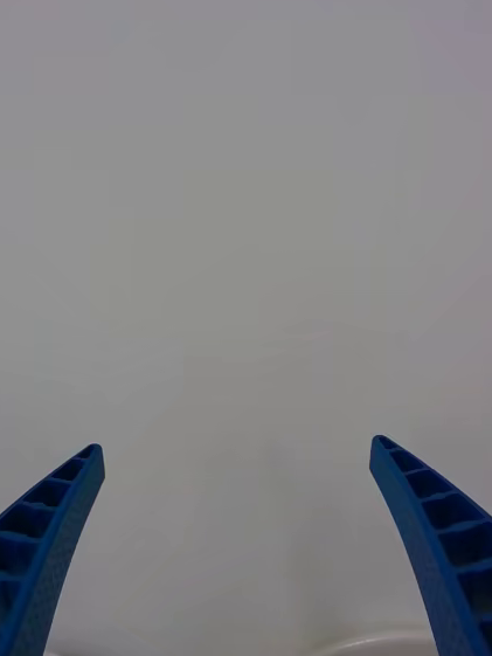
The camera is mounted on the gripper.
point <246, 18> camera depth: 23.1 cm
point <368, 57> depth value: 22.0 cm
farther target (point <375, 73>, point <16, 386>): point <16, 386>
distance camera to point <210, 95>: 24.2 cm
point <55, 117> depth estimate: 26.5 cm
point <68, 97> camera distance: 26.2 cm
